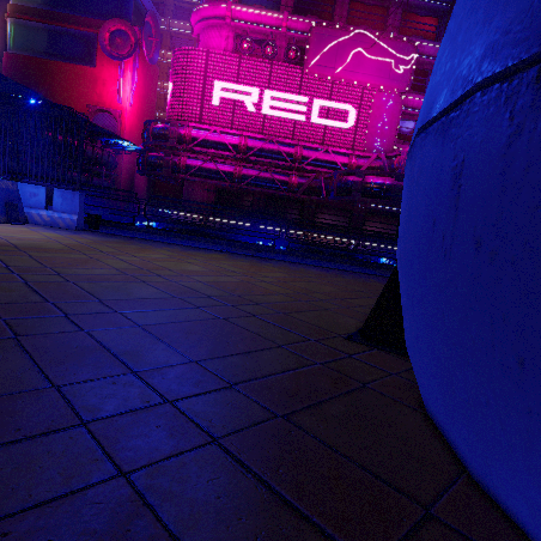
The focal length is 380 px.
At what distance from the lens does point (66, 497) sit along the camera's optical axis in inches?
54.3

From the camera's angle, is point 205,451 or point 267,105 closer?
point 205,451

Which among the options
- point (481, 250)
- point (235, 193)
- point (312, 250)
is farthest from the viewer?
point (235, 193)

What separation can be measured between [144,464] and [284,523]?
0.63 meters

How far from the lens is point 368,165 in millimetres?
34157

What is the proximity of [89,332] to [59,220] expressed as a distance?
8585mm

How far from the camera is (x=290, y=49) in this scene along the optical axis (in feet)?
122

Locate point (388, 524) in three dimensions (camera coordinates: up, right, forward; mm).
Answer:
(-985, 458, 1407)

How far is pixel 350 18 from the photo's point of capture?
36601 millimetres

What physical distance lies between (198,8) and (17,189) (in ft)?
114

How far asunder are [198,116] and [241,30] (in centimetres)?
909

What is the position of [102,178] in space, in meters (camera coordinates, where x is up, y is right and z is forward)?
(9.62, -17.72, 42.65)

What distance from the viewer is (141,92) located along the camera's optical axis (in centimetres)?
4881

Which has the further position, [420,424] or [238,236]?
[238,236]

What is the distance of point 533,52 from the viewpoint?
4.10 feet

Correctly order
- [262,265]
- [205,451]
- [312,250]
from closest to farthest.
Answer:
[205,451] < [262,265] < [312,250]

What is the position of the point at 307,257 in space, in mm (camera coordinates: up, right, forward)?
(444, 1422, 14413)

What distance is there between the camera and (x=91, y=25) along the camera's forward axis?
44.6m

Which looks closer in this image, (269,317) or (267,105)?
(269,317)

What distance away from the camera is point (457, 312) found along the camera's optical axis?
161cm

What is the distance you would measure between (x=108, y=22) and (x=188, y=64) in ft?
46.1

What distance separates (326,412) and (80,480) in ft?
4.32

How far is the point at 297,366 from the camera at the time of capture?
293cm
